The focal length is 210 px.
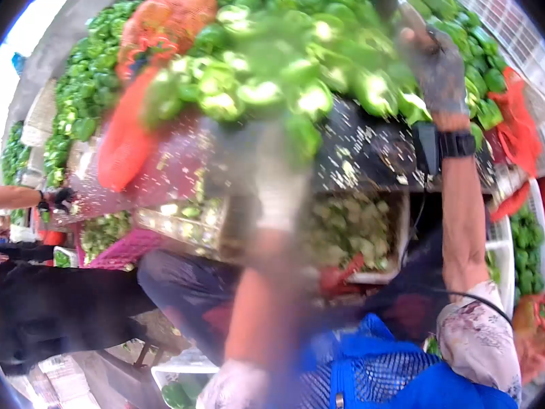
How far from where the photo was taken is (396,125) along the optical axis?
0.362 metres

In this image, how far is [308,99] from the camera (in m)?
0.357

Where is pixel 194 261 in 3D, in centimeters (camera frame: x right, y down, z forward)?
(-16.1, 11.6, 39.7)

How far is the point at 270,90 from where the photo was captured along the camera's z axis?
0.383m

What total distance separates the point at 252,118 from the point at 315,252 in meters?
0.349

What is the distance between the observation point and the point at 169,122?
46.4 cm

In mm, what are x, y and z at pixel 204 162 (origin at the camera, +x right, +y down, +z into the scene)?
(-147, -92, 432)

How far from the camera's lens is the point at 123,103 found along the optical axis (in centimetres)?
43.2

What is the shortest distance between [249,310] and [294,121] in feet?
0.974

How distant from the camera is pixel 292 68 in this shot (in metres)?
0.356

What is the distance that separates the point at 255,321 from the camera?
10.24 inches

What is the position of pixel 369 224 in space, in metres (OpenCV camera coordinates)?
(0.254, 0.050, 0.504)

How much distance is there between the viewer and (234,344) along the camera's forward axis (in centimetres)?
24.5

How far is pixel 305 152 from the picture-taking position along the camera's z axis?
32.7 cm
